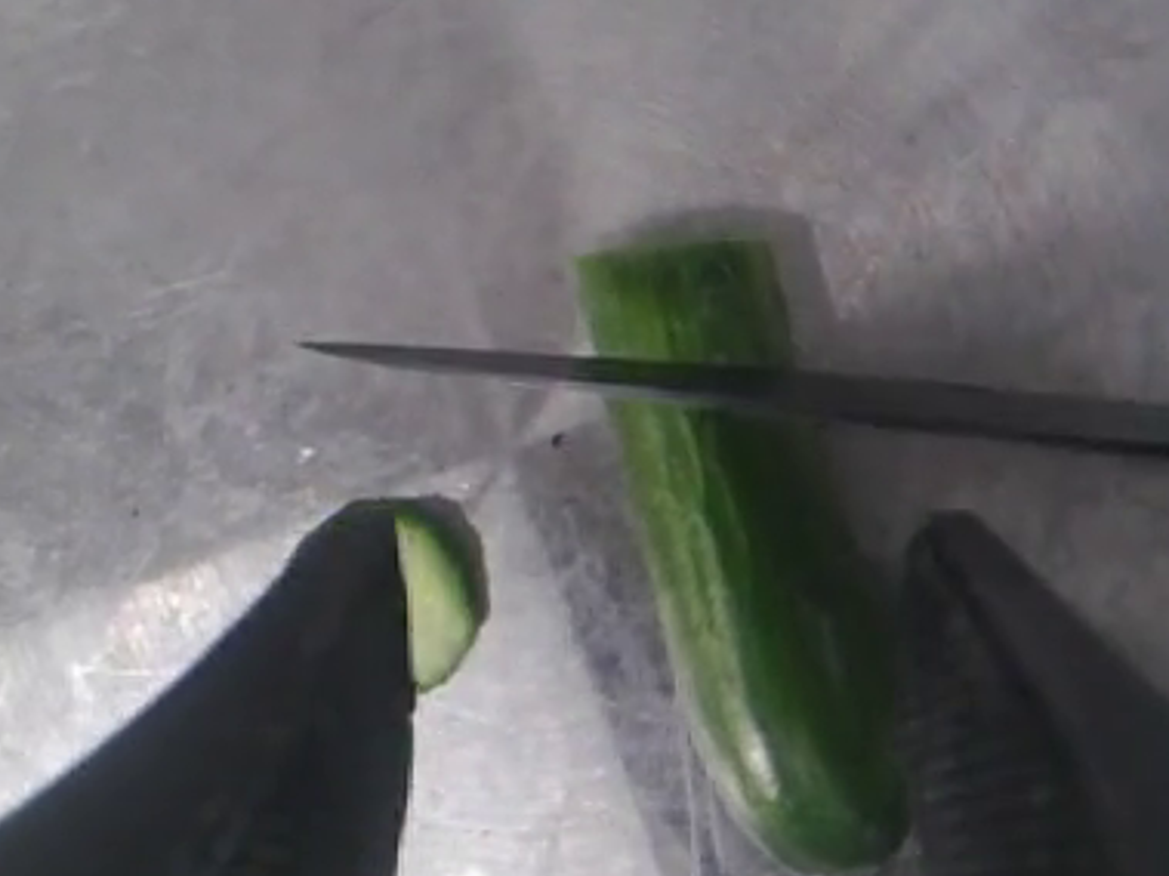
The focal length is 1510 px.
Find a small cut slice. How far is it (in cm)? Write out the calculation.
Location: (442, 593)
Edge pixels: (434, 503), (453, 671)
Apparent span = sqrt((453 - 434)^2 + (671 - 503)^2) = 169 px
Real span ≈ 2.1 cm
Depth = focal length * real span / apparent span = 1510 * 2.1 / 169 = 18.8 cm
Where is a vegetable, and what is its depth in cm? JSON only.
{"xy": [741, 569], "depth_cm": 17.6}
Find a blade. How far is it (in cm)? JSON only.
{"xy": [951, 414], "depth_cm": 19.1}
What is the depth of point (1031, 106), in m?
0.196
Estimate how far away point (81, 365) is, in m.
0.197
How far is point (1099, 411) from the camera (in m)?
0.190
